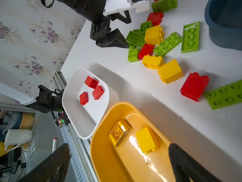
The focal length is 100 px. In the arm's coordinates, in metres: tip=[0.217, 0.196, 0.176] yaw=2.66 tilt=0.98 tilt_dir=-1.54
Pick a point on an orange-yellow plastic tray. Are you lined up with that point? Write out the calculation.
Orange-yellow plastic tray: pixel (112, 167)
Going straight down, the gripper lands at: (162, 137)
Error right in the image ≈ -0.124 m
Error up in the image ≈ -0.067 m
Image right, in the arm's axes = (cos(yaw), sin(yaw)) = (cos(2.66), sin(2.66)) = (-0.886, 0.463)
Image up, in the arm's axes = (-sin(yaw), cos(yaw)) = (-0.463, -0.886)
Move = error right × image right + error up × image up = -0.124 × (-0.886, 0.463) + (-0.067) × (-0.463, -0.886) = (0.141, 0.002) m
Target = tip + move = (0.217, 0.196) + (0.141, 0.002) = (0.358, 0.198) m
Distance to move = √(0.141² + 0.002²) = 0.141 m
Lined up (within 0.02 m)? 0.141 ≥ 0.02, so no
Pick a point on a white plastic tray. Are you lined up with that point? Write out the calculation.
White plastic tray: pixel (87, 113)
Going straight down, the gripper lands at: (162, 137)
Error right in the image ≈ -0.264 m
Error up in the image ≈ 0.070 m
Image right, in the arm's axes = (cos(yaw), sin(yaw)) = (cos(2.66), sin(2.66)) = (-0.886, 0.463)
Image up, in the arm's axes = (-sin(yaw), cos(yaw)) = (-0.463, -0.886)
Move = error right × image right + error up × image up = -0.264 × (-0.886, 0.463) + 0.070 × (-0.463, -0.886) = (0.201, -0.184) m
Target = tip + move = (0.217, 0.196) + (0.201, -0.184) = (0.418, 0.012) m
Distance to move = √(0.201² + (-0.184)²) = 0.273 m
Lined up (within 0.02 m)? 0.273 ≥ 0.02, so no
